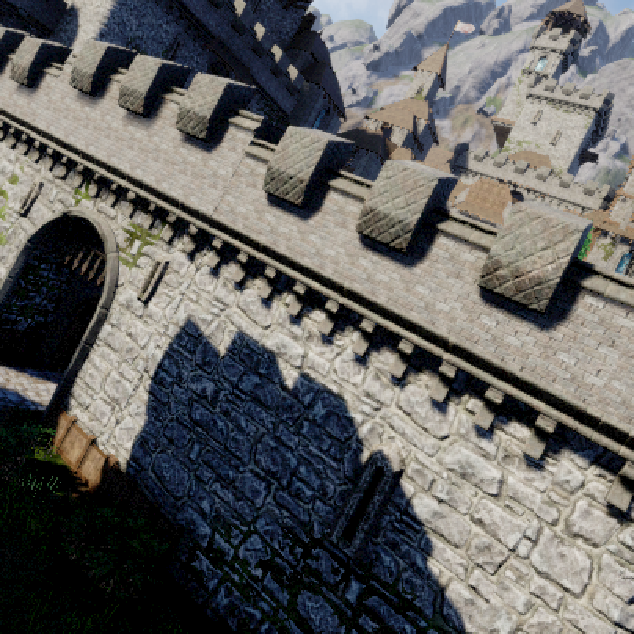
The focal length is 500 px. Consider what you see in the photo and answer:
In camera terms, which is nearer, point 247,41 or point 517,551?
point 517,551

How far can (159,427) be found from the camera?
14.2 metres

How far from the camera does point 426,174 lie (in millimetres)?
10992

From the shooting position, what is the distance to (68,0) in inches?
1156

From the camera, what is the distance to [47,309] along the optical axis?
19787mm

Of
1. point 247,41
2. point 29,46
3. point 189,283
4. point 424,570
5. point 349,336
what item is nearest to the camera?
point 424,570

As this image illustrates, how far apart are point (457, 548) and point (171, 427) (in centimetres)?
762

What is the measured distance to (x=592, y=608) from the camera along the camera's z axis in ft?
32.5

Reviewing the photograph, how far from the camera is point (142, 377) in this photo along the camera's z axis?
580 inches

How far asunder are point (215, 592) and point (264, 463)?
319 cm

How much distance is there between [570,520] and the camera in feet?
33.4

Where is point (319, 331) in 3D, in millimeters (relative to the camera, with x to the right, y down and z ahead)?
(35, 296, 12448)

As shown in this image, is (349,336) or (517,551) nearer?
(517,551)

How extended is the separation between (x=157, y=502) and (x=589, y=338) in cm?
1100

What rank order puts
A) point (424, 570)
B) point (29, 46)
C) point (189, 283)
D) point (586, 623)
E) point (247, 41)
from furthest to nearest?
1. point (247, 41)
2. point (29, 46)
3. point (189, 283)
4. point (424, 570)
5. point (586, 623)

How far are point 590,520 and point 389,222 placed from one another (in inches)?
267

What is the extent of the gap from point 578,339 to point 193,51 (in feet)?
110

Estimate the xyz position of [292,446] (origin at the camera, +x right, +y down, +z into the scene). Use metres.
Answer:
(-0.62, 3.02, 12.57)

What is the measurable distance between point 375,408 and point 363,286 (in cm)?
278

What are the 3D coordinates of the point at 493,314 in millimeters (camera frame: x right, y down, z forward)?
(3597, -116, 10606)

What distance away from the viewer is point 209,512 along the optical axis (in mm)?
13249

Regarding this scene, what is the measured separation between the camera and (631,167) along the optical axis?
50702mm

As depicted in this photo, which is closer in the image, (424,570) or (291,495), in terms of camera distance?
(424,570)
